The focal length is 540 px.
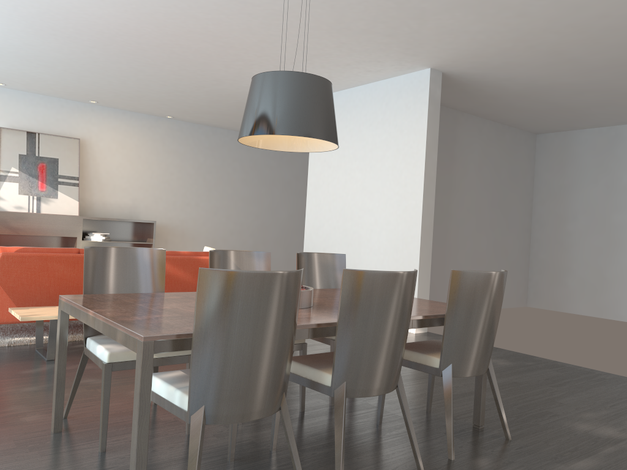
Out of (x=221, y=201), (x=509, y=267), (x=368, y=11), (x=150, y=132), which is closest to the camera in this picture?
(x=368, y=11)

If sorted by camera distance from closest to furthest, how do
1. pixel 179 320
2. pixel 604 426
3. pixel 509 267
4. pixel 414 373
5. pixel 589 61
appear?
1. pixel 179 320
2. pixel 604 426
3. pixel 414 373
4. pixel 589 61
5. pixel 509 267

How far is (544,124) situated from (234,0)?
20.4 feet

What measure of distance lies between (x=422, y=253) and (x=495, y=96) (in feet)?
8.81

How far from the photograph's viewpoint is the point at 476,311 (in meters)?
2.88

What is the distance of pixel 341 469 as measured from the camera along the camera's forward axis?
2.33 meters

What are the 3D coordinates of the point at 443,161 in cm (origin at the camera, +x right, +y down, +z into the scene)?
(197, -105, 827)

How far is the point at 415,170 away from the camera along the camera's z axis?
653 centimetres

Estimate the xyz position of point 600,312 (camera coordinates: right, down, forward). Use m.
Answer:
(4.70, 1.35, 8.89)

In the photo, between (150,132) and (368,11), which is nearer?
(368,11)

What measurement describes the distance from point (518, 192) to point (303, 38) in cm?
555

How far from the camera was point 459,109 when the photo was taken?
8388 mm

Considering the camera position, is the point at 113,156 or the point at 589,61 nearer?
the point at 589,61

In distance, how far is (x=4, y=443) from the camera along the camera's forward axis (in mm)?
2653

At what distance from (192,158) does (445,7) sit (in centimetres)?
702

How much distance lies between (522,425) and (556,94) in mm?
5286

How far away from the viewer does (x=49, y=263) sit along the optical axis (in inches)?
186

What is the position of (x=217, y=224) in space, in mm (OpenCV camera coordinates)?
(-1981, -110, 11153)

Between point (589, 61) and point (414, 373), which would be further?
point (589, 61)

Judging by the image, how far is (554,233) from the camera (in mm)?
9554

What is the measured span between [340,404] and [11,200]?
7897 mm

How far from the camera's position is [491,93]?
7389 millimetres

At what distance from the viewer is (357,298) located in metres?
2.39
